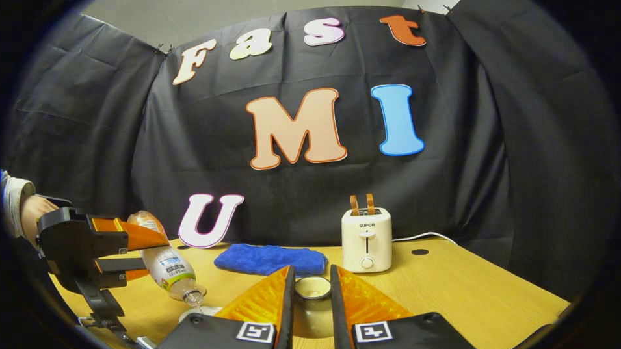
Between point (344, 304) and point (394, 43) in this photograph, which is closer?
point (344, 304)

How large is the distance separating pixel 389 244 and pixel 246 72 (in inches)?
39.37

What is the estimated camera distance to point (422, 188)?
0.64 m

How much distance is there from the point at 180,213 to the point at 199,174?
0.25 m

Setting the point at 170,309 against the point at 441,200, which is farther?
the point at 441,200

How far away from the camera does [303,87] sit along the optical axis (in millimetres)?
800

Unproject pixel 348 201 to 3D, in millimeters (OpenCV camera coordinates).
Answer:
(139, 112, 740)

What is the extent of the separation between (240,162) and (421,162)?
69.7cm

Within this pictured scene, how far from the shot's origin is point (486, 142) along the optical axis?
1.775 feet

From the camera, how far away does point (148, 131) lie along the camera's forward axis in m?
0.94

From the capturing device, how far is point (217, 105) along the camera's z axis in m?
0.87

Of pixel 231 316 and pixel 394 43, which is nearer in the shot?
pixel 231 316

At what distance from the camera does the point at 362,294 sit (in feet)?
0.32

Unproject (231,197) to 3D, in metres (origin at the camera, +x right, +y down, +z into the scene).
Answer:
(-0.335, 0.111, 0.833)

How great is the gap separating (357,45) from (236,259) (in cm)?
109.0

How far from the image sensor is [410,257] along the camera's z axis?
20.47 inches

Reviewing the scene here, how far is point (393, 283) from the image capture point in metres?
0.39

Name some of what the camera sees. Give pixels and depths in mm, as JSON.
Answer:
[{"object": "lid", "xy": [311, 288], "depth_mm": 119}]
